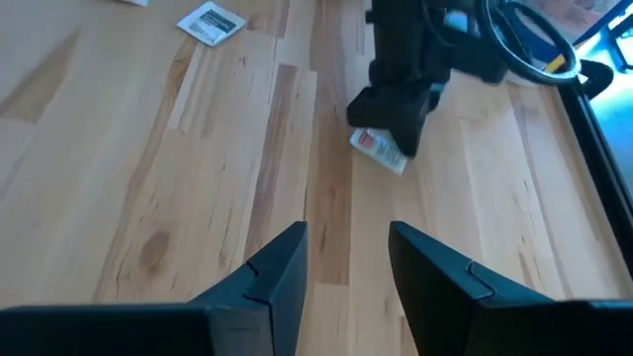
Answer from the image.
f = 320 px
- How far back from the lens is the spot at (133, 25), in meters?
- About 0.325 m from the camera.
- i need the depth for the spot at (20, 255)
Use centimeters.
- It's 21.6 cm away.
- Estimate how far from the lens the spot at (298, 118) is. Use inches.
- Estimated at 12.9 in.
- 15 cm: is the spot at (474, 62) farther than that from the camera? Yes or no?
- yes
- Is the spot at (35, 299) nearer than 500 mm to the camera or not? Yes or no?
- yes
